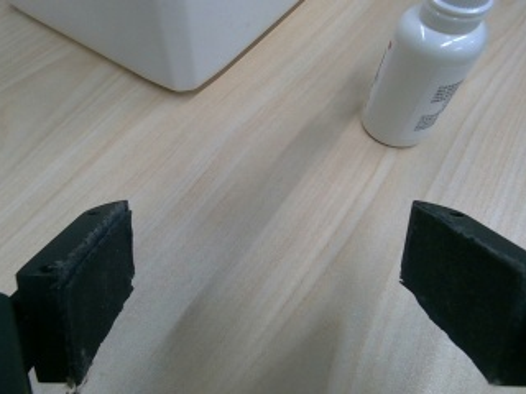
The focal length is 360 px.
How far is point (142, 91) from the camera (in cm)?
18.4
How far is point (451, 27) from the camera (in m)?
0.12
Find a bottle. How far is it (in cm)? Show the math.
Position in the image: (421, 74)
Opposite edges: (386, 48), (460, 83)
Span in the image = sqrt((460 - 386)^2 + (83 - 48)^2) = 82 px
Real span: about 3.0 cm
Depth = focal length * real span / span in the image = 360 * 3.0 / 82 = 13.2 cm
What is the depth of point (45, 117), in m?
0.18
